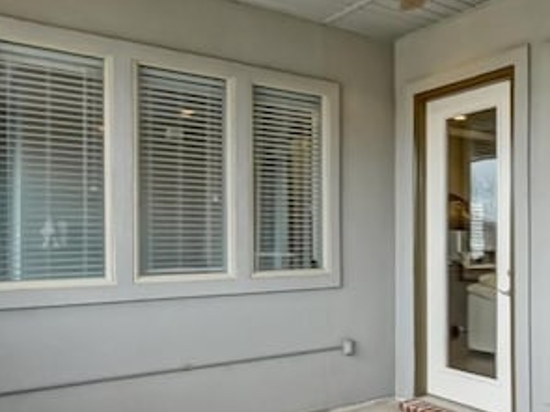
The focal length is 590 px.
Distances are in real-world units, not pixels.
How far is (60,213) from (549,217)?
3014mm

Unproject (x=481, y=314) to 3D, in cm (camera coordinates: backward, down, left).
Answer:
(-421, 81, -155)

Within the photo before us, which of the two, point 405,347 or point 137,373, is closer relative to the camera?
point 137,373

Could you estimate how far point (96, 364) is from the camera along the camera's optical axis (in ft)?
12.0

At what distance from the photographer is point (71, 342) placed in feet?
11.8

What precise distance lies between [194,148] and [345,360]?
202cm

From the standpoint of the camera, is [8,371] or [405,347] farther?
[405,347]

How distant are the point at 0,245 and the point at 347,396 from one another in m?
2.70

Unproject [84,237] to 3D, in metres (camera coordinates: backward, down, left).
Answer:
(-3.70, 0.20, 1.13)

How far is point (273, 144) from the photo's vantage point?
4406mm

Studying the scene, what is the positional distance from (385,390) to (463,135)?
2182 millimetres

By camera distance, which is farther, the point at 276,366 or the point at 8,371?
the point at 276,366

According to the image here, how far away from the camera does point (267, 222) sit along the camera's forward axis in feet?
14.3

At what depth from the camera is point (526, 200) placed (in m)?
3.73

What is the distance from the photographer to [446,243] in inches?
176

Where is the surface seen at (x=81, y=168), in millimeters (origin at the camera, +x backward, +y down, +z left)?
(-3703, -221, 1149)

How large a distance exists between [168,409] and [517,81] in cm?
316

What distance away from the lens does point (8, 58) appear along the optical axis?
3530 millimetres

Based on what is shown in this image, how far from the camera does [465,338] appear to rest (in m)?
4.32

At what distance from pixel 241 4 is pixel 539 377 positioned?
129 inches

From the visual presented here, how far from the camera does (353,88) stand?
15.6 feet
